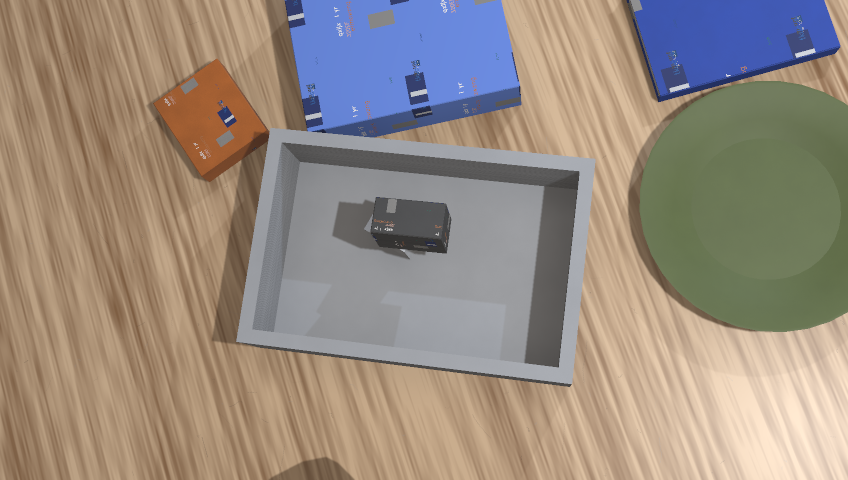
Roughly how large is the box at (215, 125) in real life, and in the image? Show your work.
True size ≈ 9.7 cm
Opposite edges: (185, 81), (239, 160)
Apparent size = √((239 − 185)² + (160 − 81)²) = 96 px
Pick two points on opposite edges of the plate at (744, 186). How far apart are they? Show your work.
True size ≈ 22.9 cm
Opposite edges: (744, 83), (744, 327)
Apparent size = 327 − 83 = 244 px
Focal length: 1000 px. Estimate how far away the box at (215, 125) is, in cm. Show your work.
Distance from the camera = focal length × true size / apparent size = 1000 × 9.7 / 96 = 101.0 cm
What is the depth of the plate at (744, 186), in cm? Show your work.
Distance from the camera = focal length × true size / apparent size = 1000 × 22.9 / 244 = 93.9 cm
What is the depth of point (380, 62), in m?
0.945
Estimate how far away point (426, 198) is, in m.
0.973
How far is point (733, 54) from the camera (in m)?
0.946
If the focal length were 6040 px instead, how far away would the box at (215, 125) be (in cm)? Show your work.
Distance from the camera = focal length × true size / apparent size = 6040 × 9.7 / 96 = 610.3 cm
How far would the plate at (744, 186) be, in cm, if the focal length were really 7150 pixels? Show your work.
Distance from the camera = focal length × true size / apparent size = 7150 × 22.9 / 244 = 671.0 cm
